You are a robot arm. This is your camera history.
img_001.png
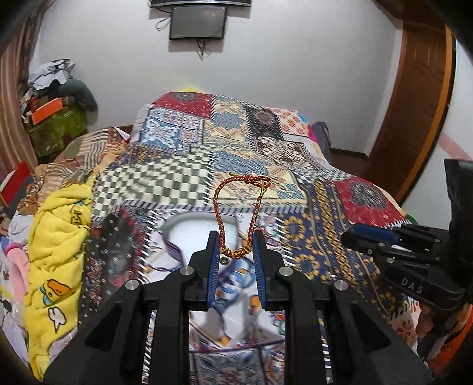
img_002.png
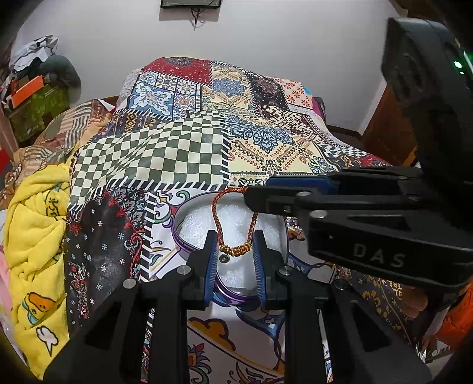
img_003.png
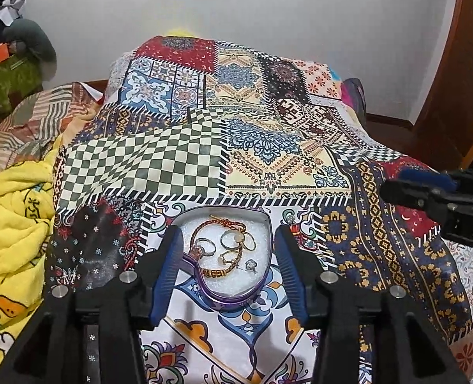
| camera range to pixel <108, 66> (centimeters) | 120.2 |
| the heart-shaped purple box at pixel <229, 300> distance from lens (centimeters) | 17.7 |
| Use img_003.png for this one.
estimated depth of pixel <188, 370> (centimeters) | 15.2 |
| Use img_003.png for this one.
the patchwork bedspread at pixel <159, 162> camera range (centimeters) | 27.1 |
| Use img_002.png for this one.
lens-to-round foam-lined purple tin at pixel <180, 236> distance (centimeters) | 13.8 |
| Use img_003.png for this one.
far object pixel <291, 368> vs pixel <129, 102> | pixel <129, 102> |
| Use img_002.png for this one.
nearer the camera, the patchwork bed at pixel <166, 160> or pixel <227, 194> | pixel <227, 194> |
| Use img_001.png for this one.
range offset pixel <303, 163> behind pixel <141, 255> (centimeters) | 36.9 |
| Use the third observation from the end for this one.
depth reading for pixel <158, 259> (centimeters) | 20.7 |
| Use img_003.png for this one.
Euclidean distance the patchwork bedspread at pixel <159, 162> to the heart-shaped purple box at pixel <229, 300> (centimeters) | 17.6 |
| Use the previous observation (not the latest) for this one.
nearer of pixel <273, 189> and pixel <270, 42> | pixel <273, 189> |
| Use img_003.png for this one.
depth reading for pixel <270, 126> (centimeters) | 42.3 |
